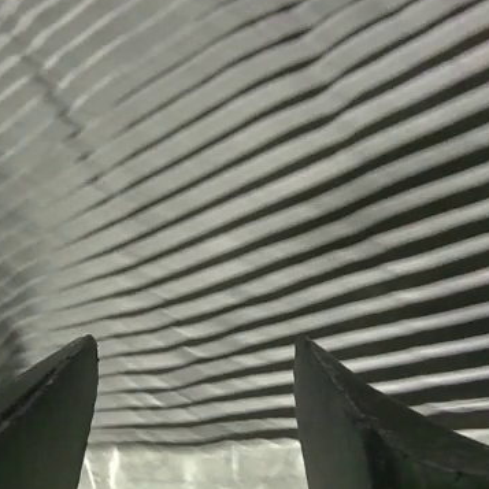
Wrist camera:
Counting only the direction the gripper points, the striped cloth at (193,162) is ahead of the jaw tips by 0.098 m.
